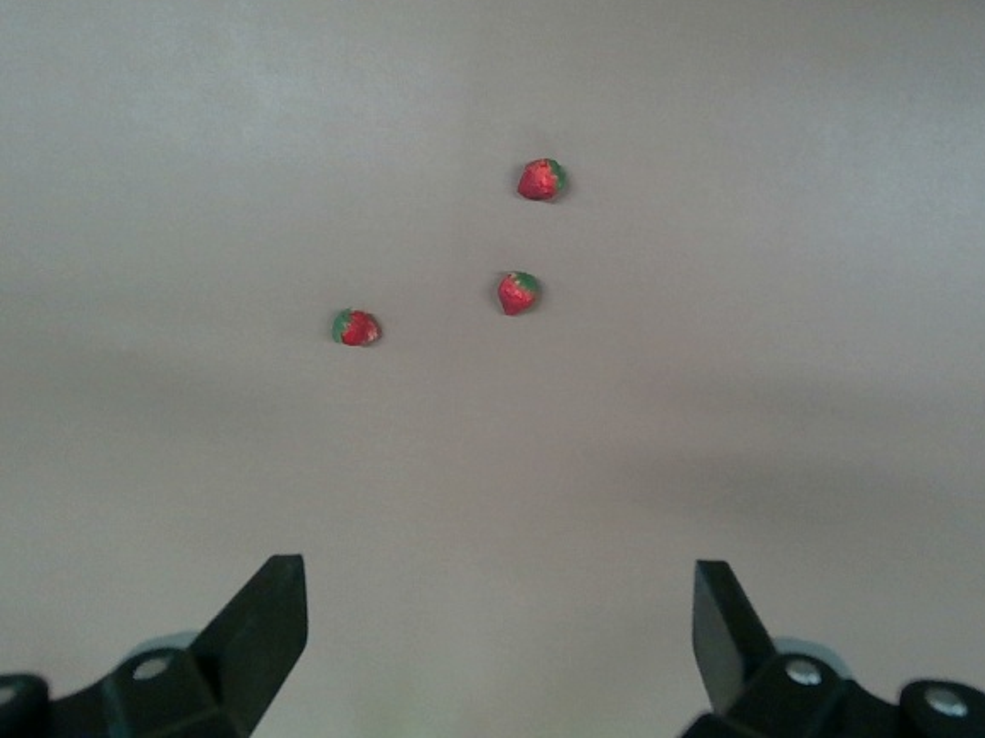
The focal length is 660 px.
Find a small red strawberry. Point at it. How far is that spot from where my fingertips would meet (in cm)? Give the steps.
Where the fingertips would meet: at (506, 571), depth ≈ 16.4 cm
Small red strawberry: at (542, 183), depth ≈ 52.6 cm
Ahead = object depth − fingertip depth = 52.6 − 16.4 = 36.2 cm
Right of the fingertips ≈ 0.5 cm
Down from the fingertips ≈ -17.8 cm
Distance = √(ahead² + right² + down²) = √(36.2² + 0.5² + (-17.8)²) = 40.3 cm
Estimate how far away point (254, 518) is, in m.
0.601
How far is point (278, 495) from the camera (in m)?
0.597
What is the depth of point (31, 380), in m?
0.576
